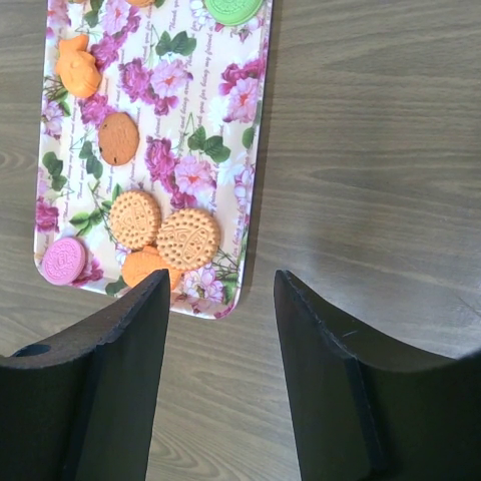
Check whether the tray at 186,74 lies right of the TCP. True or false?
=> False.
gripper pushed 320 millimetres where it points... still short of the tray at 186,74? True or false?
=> False.
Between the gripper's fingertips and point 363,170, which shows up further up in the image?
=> Point 363,170.
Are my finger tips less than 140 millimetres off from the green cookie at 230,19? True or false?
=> False.
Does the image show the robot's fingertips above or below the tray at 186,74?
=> Below.
